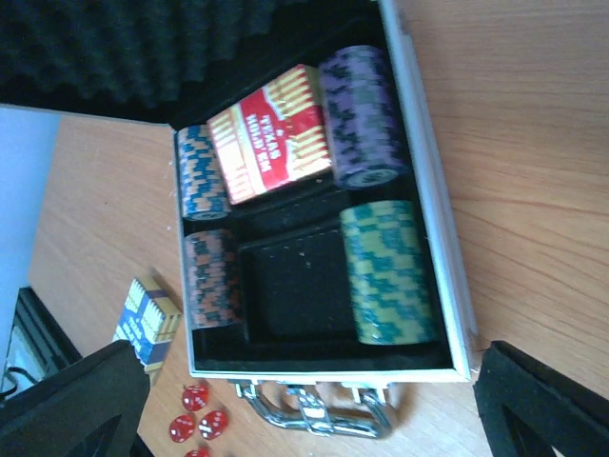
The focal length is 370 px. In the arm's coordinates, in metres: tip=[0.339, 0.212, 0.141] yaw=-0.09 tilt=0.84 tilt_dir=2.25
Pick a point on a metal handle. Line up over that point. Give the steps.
Metal handle: pixel (311, 418)
Where the gripper would land: (442, 321)
Error right in the image ~ -0.087 m
Error up in the image ~ -0.068 m
Image right, in the arm's axes = (cos(yaw), sin(yaw)) = (cos(-0.09), sin(-0.09)) = (0.996, -0.090)
Image up, in the arm's axes = (-sin(yaw), cos(yaw)) = (0.090, 0.996)
Move = error right * image right + error up * image up = -0.087 * (0.996, -0.090) + (-0.068) * (0.090, 0.996) = (-0.093, -0.060) m
Goal = tip + move = (0.339, 0.212) + (-0.093, -0.060) = (0.246, 0.152) m
Distance to move = sqrt((-0.093)**2 + (-0.060)**2) = 0.111 m
Lined up to begin with (within 0.02 m)? 0.111 >= 0.02, so no
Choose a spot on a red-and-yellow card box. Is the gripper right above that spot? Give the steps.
Red-and-yellow card box: pixel (269, 137)
Where the gripper would land: (442, 321)
Error right in the image ~ -0.105 m
Error up in the image ~ 0.110 m
Image right, in the arm's axes = (cos(yaw), sin(yaw)) = (cos(-0.09), sin(-0.09)) = (0.996, -0.090)
Image up, in the arm's axes = (-sin(yaw), cos(yaw)) = (0.090, 0.996)
Move = error right * image right + error up * image up = -0.105 * (0.996, -0.090) + 0.110 * (0.090, 0.996) = (-0.095, 0.119) m
Goal = tip + move = (0.339, 0.212) + (-0.095, 0.119) = (0.244, 0.331) m
Distance to move = sqrt((-0.095)**2 + 0.119**2) = 0.152 m
Lined up (within 0.02 m)? 0.152 >= 0.02, so no
